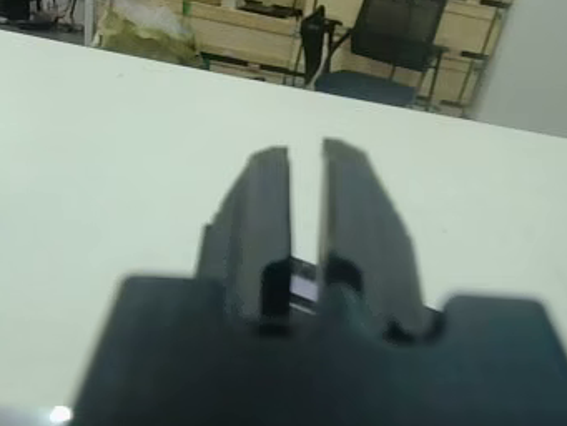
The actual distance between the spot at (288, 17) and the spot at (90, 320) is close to 266 cm.
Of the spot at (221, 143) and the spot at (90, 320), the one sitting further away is the spot at (221, 143).
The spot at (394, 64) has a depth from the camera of 246 cm.
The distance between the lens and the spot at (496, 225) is 38 cm.
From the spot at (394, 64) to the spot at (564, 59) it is 84 cm.
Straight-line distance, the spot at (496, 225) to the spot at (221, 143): 24 cm.
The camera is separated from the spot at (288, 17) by 263 cm.
